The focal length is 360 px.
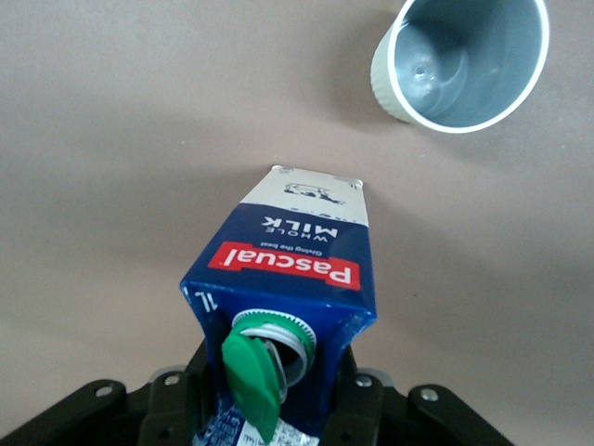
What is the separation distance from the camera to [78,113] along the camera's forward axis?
11.90 inches

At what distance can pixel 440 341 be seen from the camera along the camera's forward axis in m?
0.345

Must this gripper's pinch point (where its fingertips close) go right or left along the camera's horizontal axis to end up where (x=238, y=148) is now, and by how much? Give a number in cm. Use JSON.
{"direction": "left", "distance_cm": 4.2}

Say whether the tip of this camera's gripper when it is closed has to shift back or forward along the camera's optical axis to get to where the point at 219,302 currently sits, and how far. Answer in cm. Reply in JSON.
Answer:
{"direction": "back", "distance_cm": 4.4}

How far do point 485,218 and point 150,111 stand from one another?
0.297 m

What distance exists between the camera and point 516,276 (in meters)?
0.321

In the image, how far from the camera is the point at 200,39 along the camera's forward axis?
0.279 m

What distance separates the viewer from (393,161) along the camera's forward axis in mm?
297

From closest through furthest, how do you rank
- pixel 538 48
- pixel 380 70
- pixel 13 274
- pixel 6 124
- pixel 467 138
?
pixel 538 48
pixel 380 70
pixel 467 138
pixel 6 124
pixel 13 274

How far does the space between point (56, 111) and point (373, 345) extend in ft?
1.164

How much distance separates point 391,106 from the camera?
9.47 inches

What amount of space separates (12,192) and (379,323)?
0.362 m

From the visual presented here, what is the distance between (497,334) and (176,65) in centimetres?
37.2

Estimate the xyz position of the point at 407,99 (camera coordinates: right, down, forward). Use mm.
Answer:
(85, -100, 282)

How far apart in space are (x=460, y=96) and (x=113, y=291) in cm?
35.4

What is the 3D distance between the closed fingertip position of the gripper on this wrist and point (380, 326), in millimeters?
202

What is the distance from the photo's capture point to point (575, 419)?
14.26 inches

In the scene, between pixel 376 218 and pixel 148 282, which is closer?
pixel 376 218

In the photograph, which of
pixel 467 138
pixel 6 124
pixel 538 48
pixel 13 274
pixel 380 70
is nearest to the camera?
pixel 538 48

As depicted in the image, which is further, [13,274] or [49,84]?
[13,274]

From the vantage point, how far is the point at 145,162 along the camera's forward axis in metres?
0.311

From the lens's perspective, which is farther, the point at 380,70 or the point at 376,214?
the point at 376,214

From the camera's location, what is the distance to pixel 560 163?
0.290m

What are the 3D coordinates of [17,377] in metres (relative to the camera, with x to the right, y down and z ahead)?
(-0.310, 0.165, 0.391)

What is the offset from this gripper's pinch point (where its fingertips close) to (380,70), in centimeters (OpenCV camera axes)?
(6.1, -16.1, 6.2)

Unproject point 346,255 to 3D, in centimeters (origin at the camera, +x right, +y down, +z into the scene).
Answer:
(2.0, 1.2, 15.3)

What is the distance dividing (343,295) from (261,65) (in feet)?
0.733
